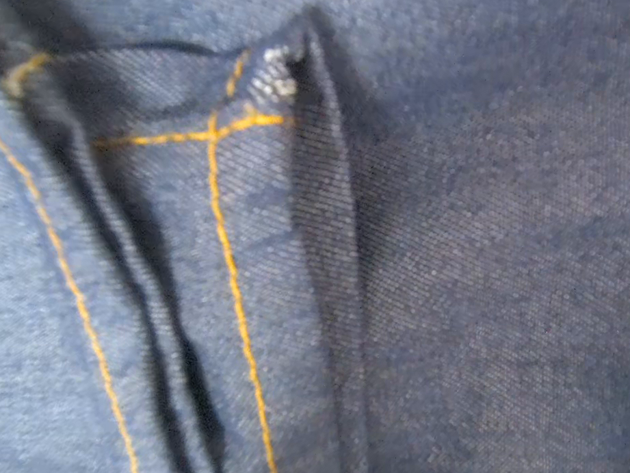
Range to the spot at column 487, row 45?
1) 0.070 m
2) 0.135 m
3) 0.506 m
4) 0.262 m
1
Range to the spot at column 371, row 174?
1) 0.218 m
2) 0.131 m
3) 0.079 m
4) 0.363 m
3
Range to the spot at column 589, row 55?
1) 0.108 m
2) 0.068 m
2
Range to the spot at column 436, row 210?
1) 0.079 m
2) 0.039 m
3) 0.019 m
1
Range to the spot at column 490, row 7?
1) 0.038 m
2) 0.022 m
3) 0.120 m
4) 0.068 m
4
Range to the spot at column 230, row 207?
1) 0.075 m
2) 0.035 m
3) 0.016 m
1
